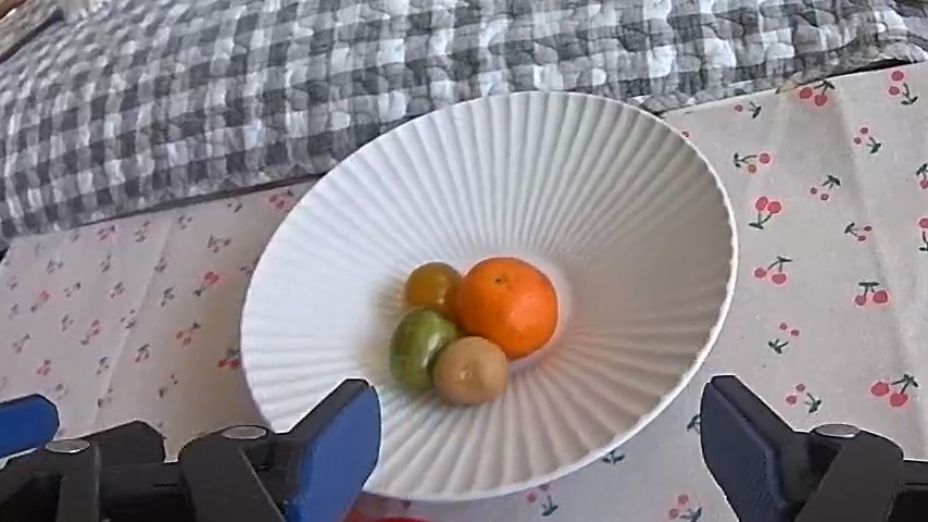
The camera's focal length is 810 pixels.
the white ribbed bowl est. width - 21.1 centimeters
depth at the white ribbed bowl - 38.1 centimeters
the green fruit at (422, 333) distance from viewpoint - 32.4 centimeters
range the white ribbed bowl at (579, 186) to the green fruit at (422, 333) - 10.6 centimeters
